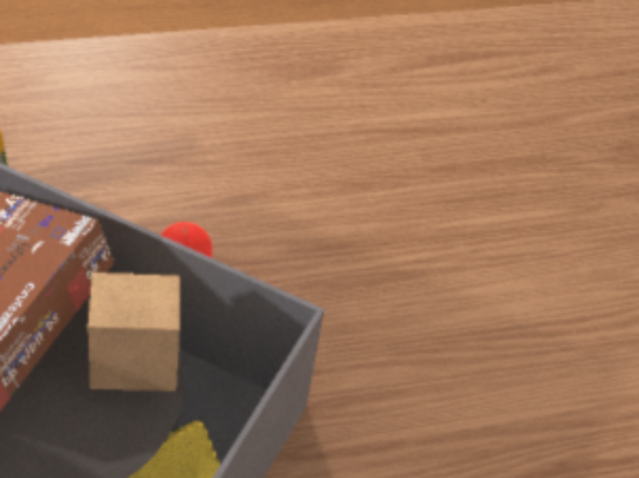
> For this image, is the spot at pixel [193, 337] less than 2000 mm away from the camera?
yep
> Distance of the box at [134, 331] relative to the sponge at [172, 472]? (in millimeters)
154
> Tell me how far into the scene the sponge at [172, 472] sits, measured from the camera. (in millimeters)
1001
